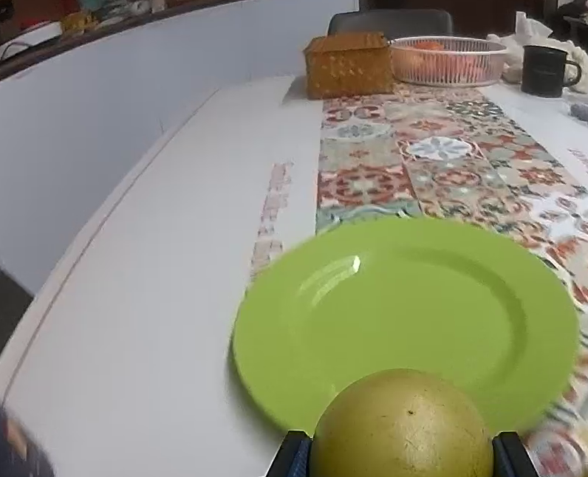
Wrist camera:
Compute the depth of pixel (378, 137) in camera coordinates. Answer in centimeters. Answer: 61.0 centimeters
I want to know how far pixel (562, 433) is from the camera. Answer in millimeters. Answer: 197 millimeters
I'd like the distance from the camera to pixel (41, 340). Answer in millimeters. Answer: 361 millimeters
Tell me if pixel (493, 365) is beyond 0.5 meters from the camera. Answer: No
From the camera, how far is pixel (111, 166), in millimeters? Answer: 1496 millimeters
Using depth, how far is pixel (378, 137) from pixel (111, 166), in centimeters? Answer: 117.0 centimeters
